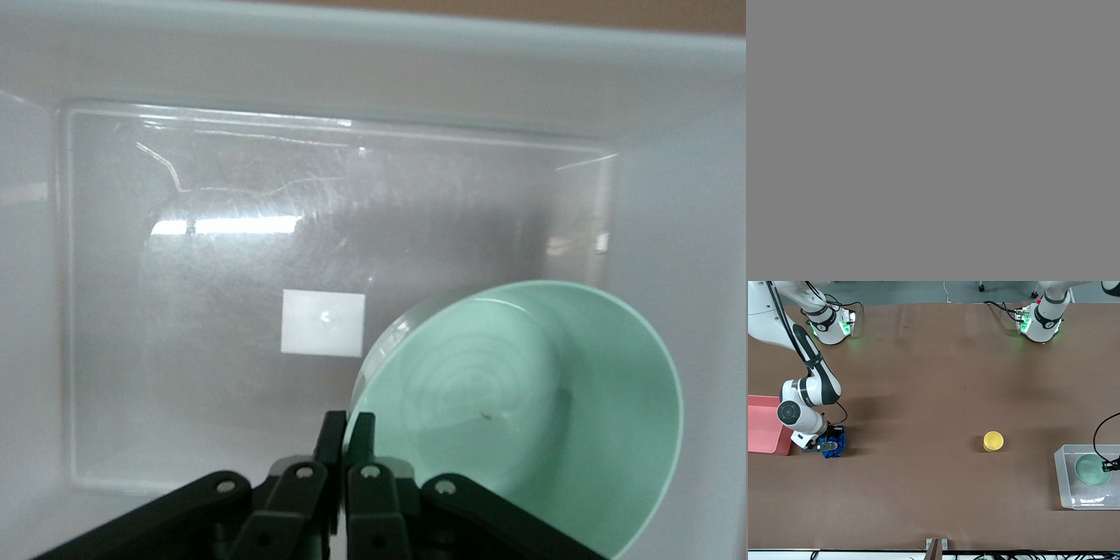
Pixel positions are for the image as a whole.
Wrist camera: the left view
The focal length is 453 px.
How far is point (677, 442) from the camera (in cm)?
15.0
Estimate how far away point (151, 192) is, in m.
0.238
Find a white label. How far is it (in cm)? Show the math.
Position in the image: (323, 322)
Opposite edges: (282, 321), (362, 325)
Size in pixels = sqrt((362 - 282)**2 + (325 - 321)**2) = 80 px
Physical size ~ 4.4 cm
Depth = focal length * physical size / size in pixels = 453 * 4.4 / 80 = 24.9 cm
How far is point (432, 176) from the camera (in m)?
0.241
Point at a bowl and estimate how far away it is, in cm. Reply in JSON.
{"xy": [535, 408], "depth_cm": 19.5}
